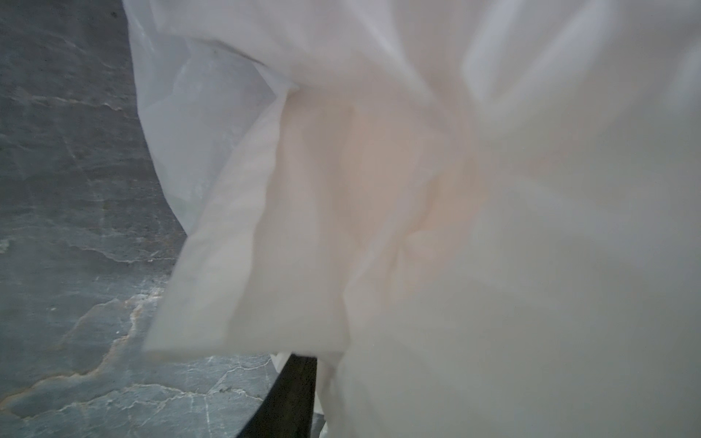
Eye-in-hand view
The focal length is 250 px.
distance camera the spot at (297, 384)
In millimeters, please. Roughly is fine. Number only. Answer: 68
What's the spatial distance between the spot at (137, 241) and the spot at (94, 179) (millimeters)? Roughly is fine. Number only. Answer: 29
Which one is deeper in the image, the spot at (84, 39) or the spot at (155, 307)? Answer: spot at (155, 307)
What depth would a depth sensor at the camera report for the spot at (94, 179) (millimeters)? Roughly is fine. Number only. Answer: 104
